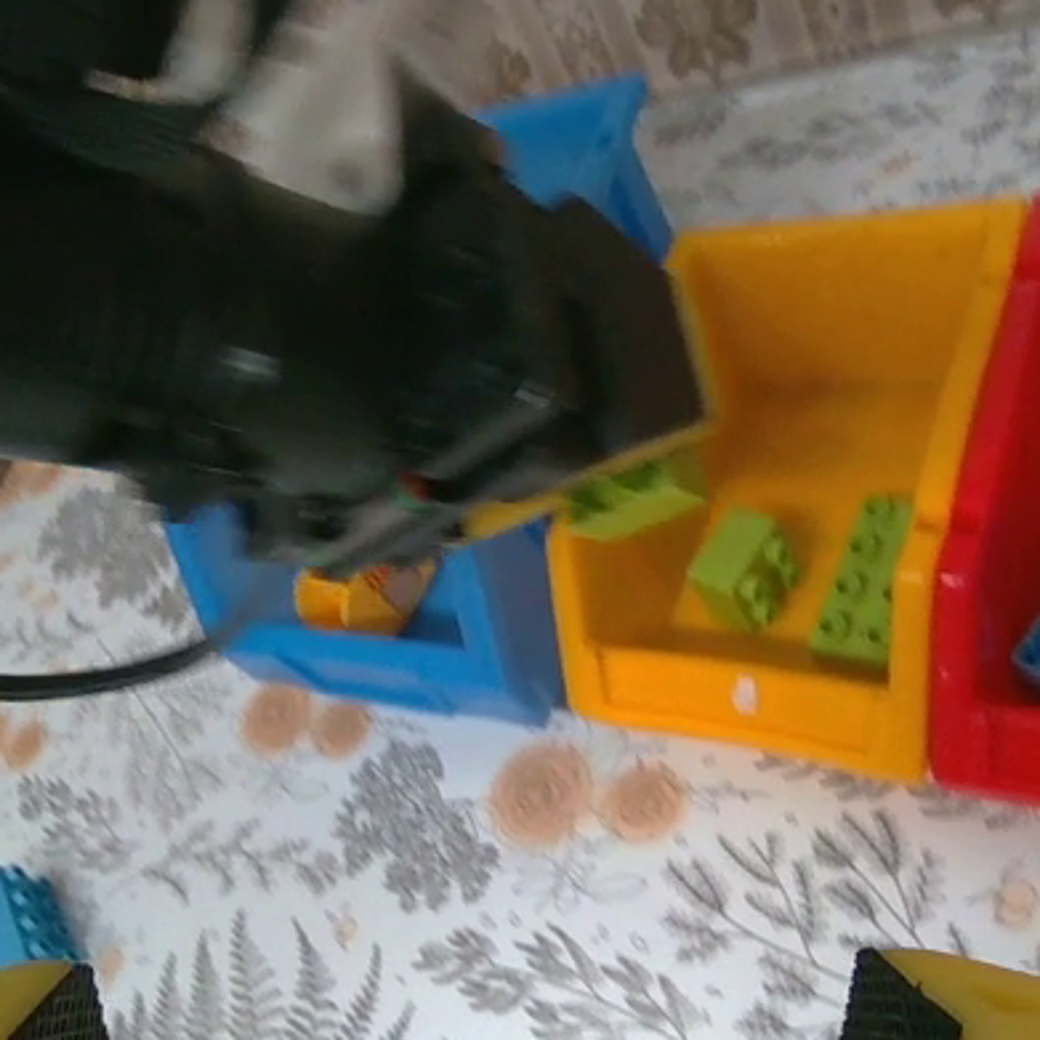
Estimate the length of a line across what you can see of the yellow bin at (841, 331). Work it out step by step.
Physical size ≈ 18.0 cm
Edges: (723, 737), (816, 221)
Size in pixels = sqrt((816 - 723)^2 + (737 - 221)^2) = 524 px
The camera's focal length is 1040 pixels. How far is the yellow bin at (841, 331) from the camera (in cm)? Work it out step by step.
Depth = focal length * physical size / size in pixels = 1040 * 18.0 / 524 = 35.7 cm
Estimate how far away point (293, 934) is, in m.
0.41
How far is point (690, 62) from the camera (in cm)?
57.9
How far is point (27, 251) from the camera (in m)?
0.14
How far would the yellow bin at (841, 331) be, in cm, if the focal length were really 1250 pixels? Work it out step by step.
Depth = focal length * physical size / size in pixels = 1250 * 18.0 / 524 = 42.9 cm
